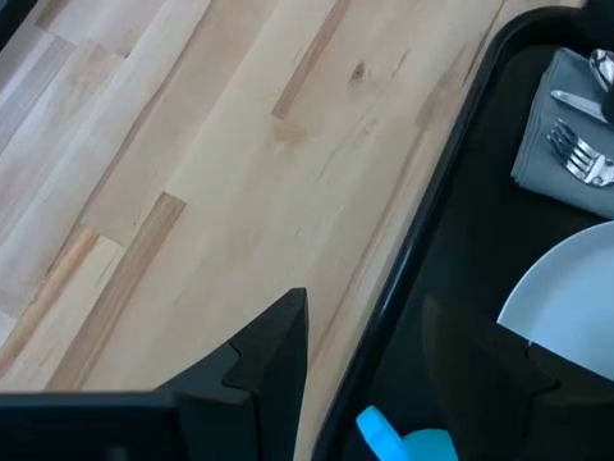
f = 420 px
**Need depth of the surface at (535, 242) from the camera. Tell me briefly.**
The surface at (535, 242) sits 12.6 in from the camera.

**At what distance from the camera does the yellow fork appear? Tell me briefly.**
I can't answer that: there isn't a yellow fork in the photo.

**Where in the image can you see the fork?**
(581, 151)

